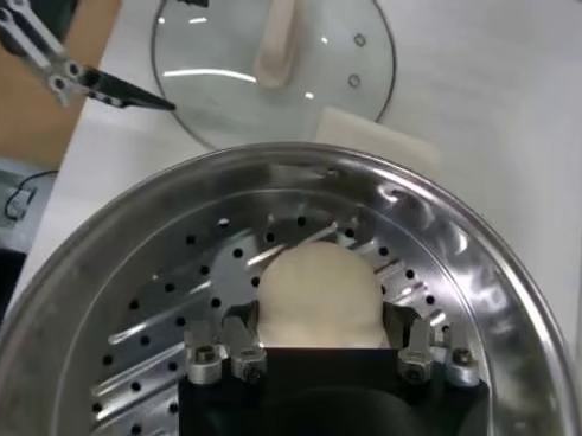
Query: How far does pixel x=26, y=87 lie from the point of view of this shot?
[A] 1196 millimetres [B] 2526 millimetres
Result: [A]
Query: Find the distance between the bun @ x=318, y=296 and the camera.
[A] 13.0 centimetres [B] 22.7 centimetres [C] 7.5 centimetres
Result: [B]
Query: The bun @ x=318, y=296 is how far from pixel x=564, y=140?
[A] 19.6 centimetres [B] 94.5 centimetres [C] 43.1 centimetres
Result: [C]
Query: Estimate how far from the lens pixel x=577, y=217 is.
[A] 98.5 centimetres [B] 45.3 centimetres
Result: [B]
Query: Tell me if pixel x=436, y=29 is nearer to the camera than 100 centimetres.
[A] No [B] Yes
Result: [B]
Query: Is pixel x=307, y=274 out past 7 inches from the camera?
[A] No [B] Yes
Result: [B]
